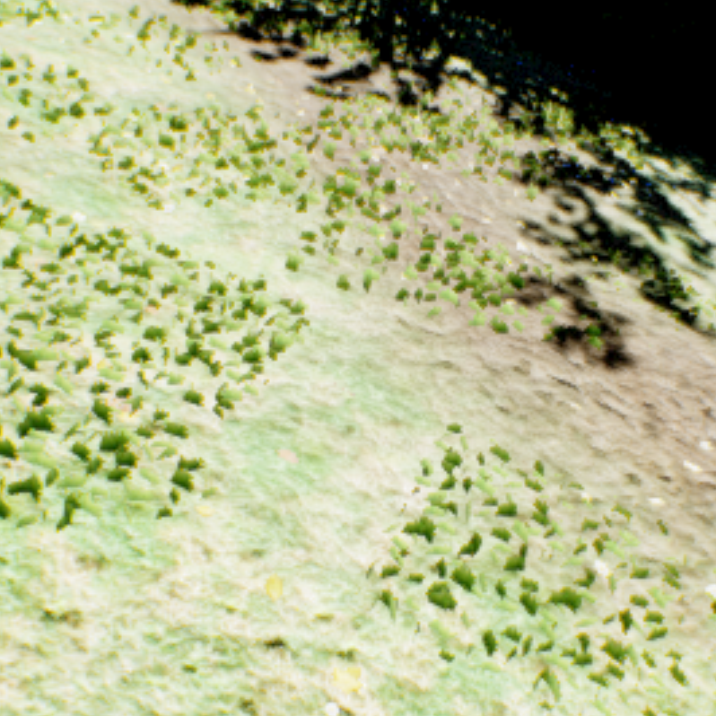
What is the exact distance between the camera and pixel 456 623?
3.46m

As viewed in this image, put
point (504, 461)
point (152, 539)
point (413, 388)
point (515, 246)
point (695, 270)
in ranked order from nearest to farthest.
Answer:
point (152, 539) → point (504, 461) → point (413, 388) → point (515, 246) → point (695, 270)

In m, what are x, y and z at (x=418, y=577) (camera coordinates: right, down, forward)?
(0.26, 0.92, 3.57)

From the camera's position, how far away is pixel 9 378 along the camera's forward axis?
3.85m

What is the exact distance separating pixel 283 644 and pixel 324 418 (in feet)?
4.63

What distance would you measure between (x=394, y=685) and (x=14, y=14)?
6.88 m

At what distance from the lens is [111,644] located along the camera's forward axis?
9.56 feet

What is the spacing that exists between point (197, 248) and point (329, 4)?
7.96m

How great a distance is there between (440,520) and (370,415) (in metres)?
0.75

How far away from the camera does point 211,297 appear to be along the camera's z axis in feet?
16.4

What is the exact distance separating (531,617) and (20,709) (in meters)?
2.01

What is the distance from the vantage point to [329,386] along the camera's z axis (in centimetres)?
458

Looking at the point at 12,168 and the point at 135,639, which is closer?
the point at 135,639

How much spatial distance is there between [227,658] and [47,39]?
643cm

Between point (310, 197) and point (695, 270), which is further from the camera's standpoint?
point (695, 270)

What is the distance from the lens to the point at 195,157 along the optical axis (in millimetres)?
6556

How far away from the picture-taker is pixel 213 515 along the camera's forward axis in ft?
11.7

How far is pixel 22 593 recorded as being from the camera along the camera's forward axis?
2966 mm

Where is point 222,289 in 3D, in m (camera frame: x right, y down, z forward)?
(-0.76, -0.39, 5.05)

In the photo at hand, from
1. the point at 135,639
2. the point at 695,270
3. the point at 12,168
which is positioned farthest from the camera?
the point at 695,270

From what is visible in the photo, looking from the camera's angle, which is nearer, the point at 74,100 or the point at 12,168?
the point at 12,168

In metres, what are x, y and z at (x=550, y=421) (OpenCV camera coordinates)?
(1.12, 0.37, 4.87)

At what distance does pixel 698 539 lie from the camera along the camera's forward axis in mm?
4376
